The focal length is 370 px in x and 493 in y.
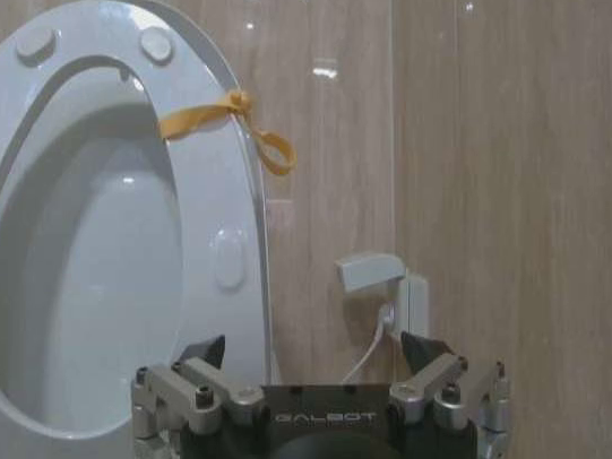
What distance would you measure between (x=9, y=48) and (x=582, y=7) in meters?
0.595

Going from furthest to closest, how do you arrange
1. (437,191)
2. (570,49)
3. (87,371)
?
(437,191), (87,371), (570,49)

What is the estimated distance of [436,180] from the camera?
2.068ft

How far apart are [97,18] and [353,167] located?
47.0 cm

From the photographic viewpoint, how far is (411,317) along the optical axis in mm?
653

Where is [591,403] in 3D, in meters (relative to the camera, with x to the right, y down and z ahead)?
(0.266, 0.122, 0.342)

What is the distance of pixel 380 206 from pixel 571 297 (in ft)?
1.314

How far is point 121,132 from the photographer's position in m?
0.472

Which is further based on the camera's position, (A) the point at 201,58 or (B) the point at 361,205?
(B) the point at 361,205

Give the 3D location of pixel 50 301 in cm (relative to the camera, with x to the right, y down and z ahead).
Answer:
(-30.8, 6.5, 43.4)

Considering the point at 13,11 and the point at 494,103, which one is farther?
the point at 13,11

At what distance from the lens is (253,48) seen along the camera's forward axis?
2.361 ft

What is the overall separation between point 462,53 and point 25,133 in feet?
1.902

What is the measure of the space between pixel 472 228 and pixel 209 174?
369mm

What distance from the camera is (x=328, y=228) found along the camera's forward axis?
0.707 m

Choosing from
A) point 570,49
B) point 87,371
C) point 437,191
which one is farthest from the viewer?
point 437,191

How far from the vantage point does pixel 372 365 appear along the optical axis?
2.381 ft

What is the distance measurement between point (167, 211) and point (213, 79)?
0.461ft

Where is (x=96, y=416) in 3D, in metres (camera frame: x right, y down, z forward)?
(-0.247, 0.165, 0.424)

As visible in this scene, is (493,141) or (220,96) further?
(493,141)

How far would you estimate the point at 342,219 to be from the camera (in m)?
0.715

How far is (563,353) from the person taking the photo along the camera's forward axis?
372 mm

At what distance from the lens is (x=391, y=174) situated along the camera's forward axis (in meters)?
0.753
